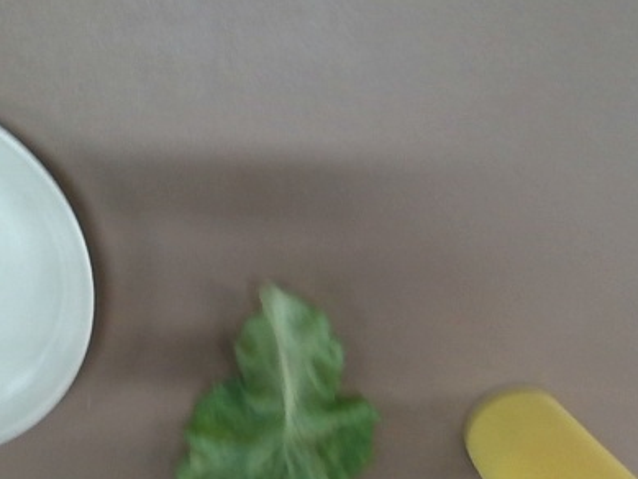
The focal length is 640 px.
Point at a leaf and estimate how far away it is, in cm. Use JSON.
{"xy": [279, 443], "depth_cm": 38.1}
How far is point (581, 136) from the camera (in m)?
0.344
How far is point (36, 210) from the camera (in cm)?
33.3
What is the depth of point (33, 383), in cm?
36.3
